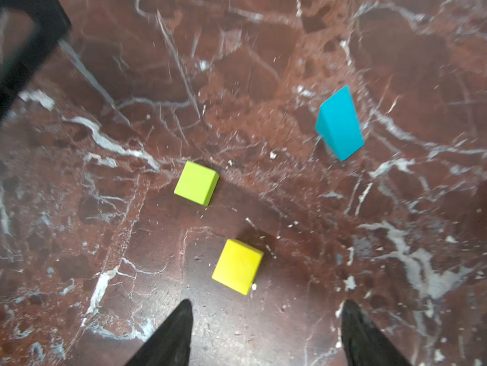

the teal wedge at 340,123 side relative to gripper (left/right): right
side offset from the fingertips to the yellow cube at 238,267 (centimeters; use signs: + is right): -2.0
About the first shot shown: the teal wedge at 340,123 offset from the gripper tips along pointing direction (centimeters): 13.4
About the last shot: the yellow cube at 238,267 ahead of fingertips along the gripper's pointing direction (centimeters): 6.3
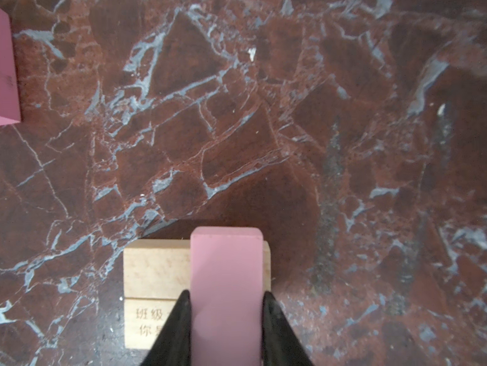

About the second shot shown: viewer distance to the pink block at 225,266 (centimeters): 8.2
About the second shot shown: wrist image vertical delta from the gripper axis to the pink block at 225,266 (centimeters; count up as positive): 2.3
